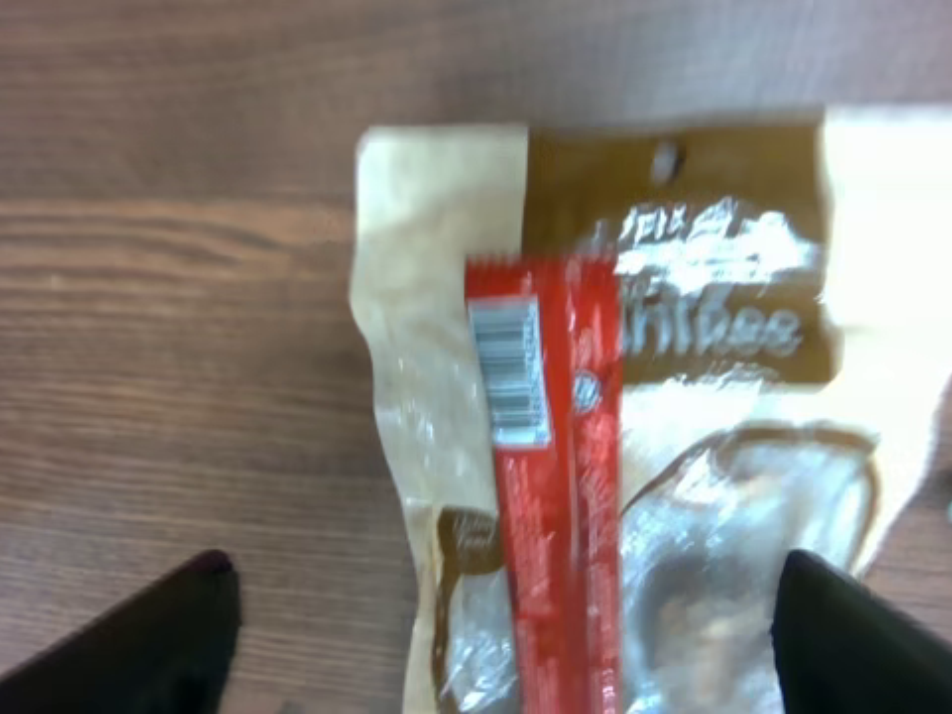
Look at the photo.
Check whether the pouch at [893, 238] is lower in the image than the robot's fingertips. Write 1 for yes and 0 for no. 0.
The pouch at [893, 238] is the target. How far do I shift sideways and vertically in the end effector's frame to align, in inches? Shift 3.5 inches to the right and 1.3 inches up.
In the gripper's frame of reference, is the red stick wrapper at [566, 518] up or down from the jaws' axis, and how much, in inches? You'd move 0.9 inches down.
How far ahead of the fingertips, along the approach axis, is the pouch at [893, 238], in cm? 7.0 centimetres forward.
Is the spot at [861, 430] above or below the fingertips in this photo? In the photo, the spot at [861, 430] is above the fingertips.
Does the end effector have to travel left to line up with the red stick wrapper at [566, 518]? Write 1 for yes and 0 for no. 0
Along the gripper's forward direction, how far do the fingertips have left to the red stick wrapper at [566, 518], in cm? It's 4.4 centimetres.
